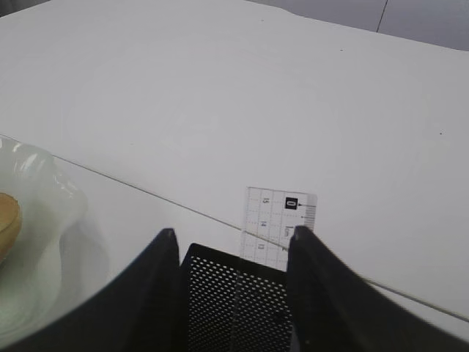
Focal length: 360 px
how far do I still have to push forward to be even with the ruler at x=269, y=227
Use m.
~0.025 m.
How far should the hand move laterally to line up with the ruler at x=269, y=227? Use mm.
16 mm right.
